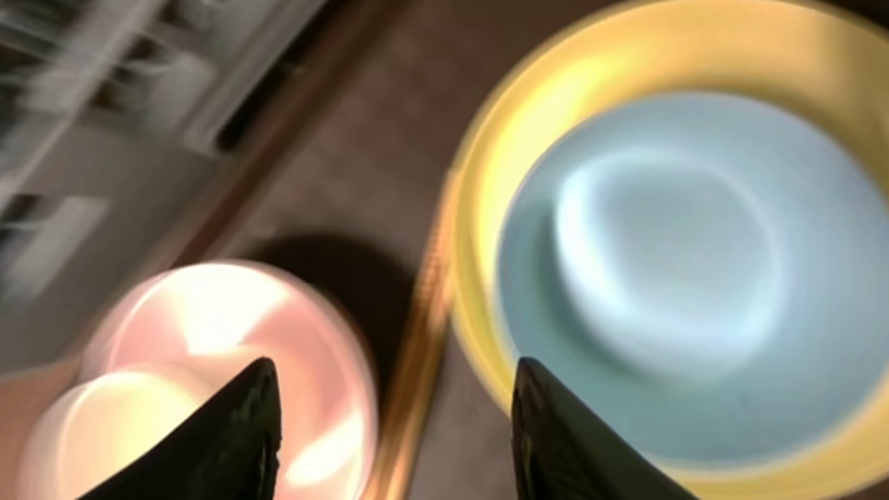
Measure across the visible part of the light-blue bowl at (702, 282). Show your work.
True size: about 14.5 cm
Opposite edges: (546, 152), (869, 395)
Size in the image = sqrt((869 - 546)^2 + (395 - 152)^2) = 404 px
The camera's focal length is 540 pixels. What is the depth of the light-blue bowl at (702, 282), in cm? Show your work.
Depth = focal length * true size / size in the image = 540 * 14.5 / 404 = 19.4 cm
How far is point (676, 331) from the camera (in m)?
0.213
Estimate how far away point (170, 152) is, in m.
0.216
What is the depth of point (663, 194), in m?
0.213
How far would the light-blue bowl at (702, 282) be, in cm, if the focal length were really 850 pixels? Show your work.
Depth = focal length * true size / size in the image = 850 * 14.5 / 404 = 30.5 cm
